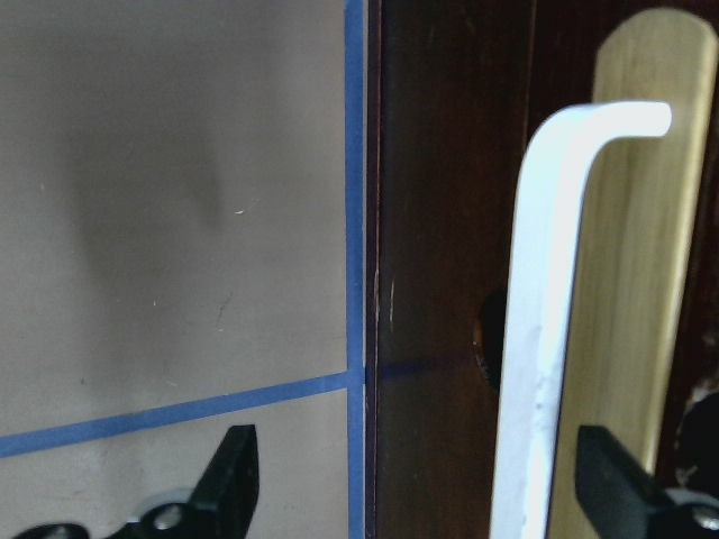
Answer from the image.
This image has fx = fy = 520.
* **pixel of the white bent handle:** (551, 338)
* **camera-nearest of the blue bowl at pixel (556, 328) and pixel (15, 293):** Not visible.
* **pale wood strip (x, y):** (640, 282)
* **viewer distance to pixel (645, 451):** 13 cm.
